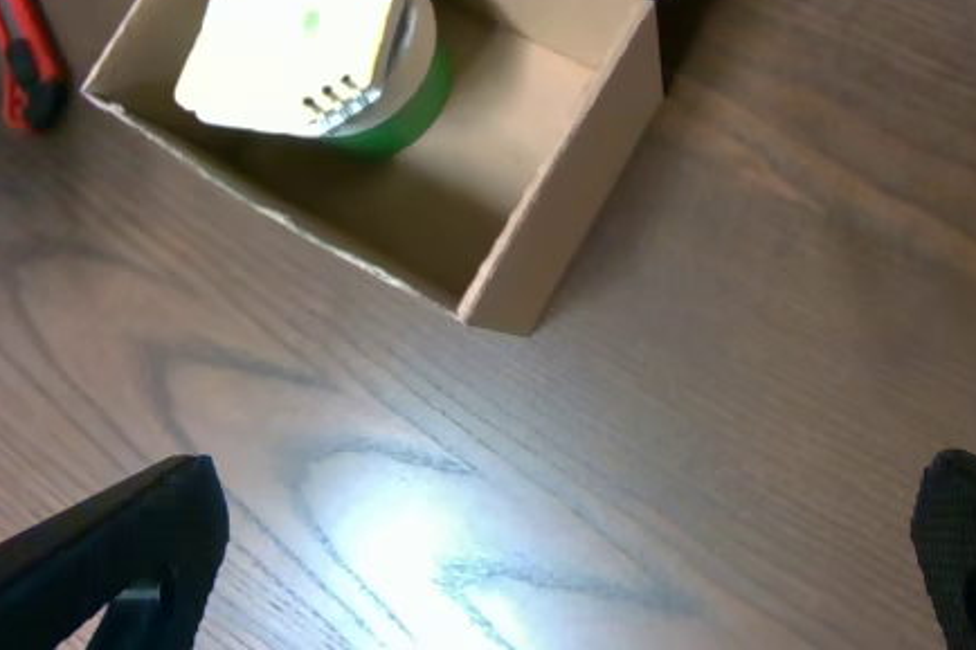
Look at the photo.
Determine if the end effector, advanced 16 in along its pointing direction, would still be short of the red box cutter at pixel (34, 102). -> Nope
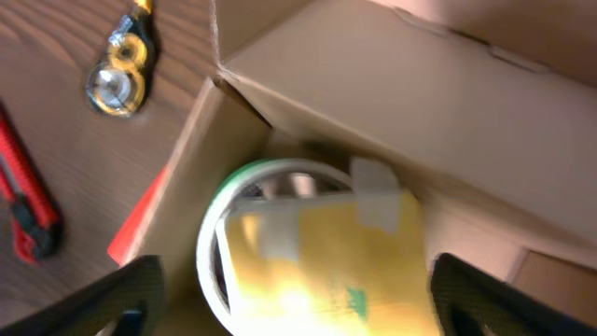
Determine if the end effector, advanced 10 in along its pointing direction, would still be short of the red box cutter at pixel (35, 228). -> Nope
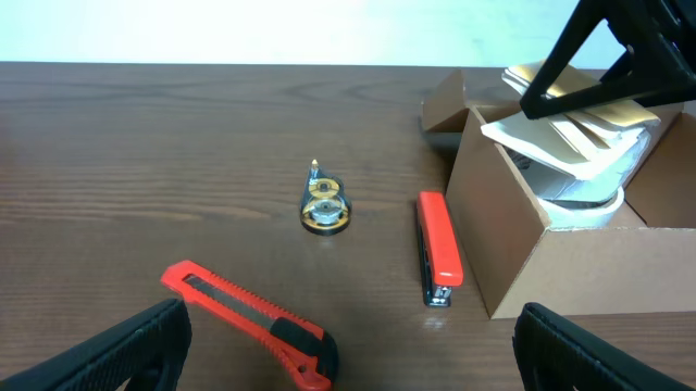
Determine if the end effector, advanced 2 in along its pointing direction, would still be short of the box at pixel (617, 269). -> Yep
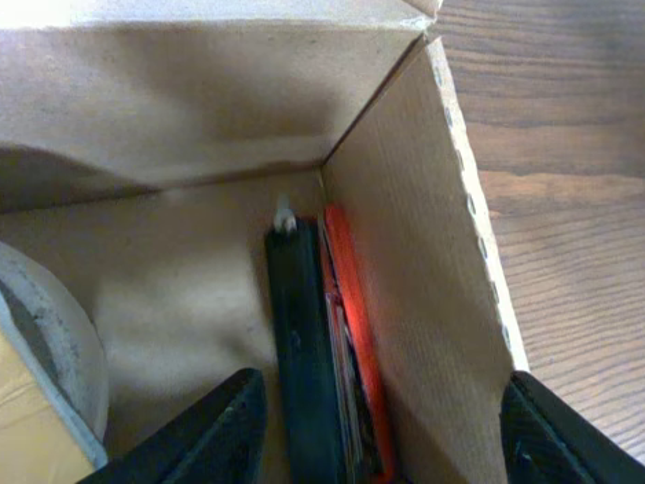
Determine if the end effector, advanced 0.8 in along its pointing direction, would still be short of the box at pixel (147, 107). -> Yep
